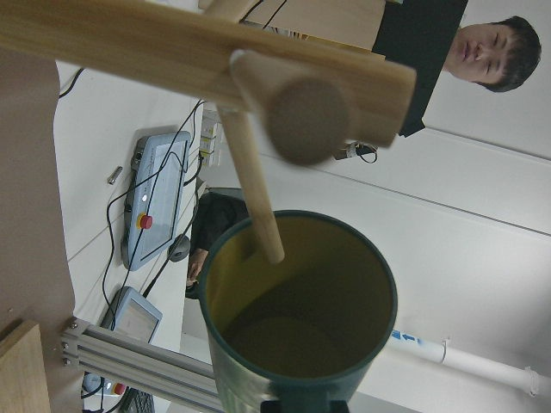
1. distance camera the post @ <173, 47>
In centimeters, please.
It's 11.3 centimeters away.
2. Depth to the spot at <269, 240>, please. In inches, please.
6.4 inches or so.
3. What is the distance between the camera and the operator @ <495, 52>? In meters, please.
Around 1.160 meters.
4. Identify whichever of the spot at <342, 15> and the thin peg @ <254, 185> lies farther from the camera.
The spot at <342, 15>, by depth.
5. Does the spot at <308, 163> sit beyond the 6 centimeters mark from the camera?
yes
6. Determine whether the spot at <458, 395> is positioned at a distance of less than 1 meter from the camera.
no
